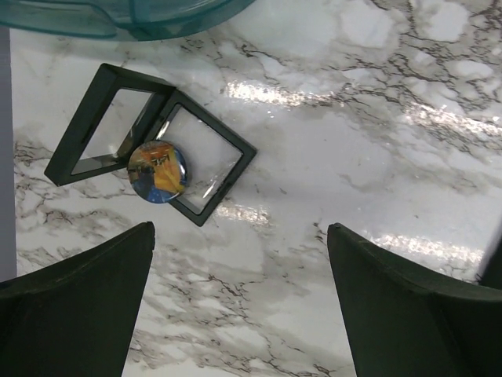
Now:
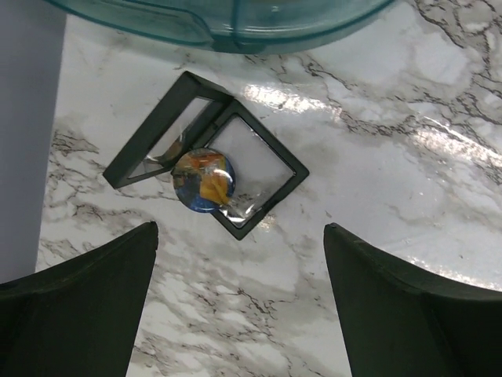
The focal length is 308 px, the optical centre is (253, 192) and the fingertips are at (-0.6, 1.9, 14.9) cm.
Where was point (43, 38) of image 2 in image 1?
out of view
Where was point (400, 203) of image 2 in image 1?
[350, 170]
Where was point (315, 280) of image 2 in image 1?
[280, 257]
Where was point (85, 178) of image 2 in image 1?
[50, 185]
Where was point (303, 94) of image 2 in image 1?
[241, 76]
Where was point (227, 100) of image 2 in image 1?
[169, 91]
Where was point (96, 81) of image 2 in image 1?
[46, 89]
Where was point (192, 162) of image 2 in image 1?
[144, 156]
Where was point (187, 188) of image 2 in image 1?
[143, 182]
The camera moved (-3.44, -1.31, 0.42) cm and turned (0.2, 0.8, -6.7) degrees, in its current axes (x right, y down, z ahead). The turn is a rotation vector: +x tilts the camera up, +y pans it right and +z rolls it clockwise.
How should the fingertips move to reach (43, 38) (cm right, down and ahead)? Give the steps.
Match in image 1: out of view, so can't triangulate
Depth by eye ≈ 21.9 cm
Right of the camera ≈ -15.1 cm
Down from the camera ≈ -11.1 cm
From the fingertips = (right, down, depth) - fingertips = (-15.1, -11.1, 21.9) - (-0.6, 1.9, 14.9) = (-14.5, -13.0, 7.0) cm
Would closing now pinch that exact spot? no
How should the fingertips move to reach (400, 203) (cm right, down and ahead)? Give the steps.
Match in image 1: (350, 170)
Lens distortion: small
Corrected for the turn = (350, 170) rotated by (-0.2, -0.8, 6.7) degrees = (347, 182)
Shift in x = 347 - 400 = -53 px
Pixels from centre = 347 - 253 = 94 px
Depth = (focal length · move right - pixels from centre · move ahead) / shift = (308 · (-3.44) - 94 · 0.42) / (-53) = (-1059.52 - 39.48) / (-53) = -1099 / (-53) = 20.7 cm
Right of the camera = (x - centre x) · depth / focal length = (400 - 253) · 20.7 / 308 = 9.9 cm
Down from the camera = (y - centre y) · depth / focal length = (203 - 192) · 20.7 / 308 = 0.7 cm
From the fingertips = (right, down, depth) - fingertips = (9.9, 0.7, 20.7) - (-0.6, 1.9, 14.9) = (10.5, -1.2, 5.8) cm
Would closing now pinch that exact spot? no
